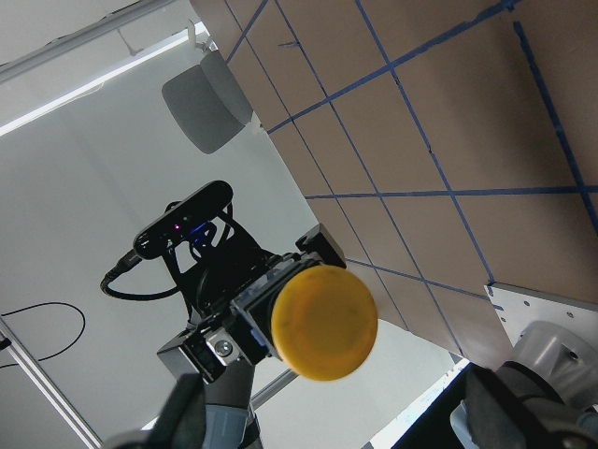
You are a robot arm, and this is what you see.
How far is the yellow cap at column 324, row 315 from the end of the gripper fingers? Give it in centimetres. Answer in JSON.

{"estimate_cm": 2.5}

